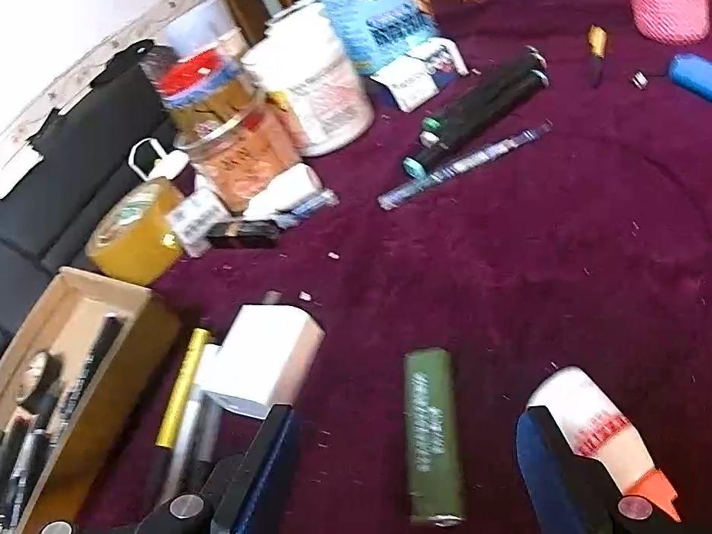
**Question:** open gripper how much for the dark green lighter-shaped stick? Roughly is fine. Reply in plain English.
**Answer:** roughly 21mm

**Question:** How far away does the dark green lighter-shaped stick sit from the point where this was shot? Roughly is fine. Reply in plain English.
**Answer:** Roughly 184mm.

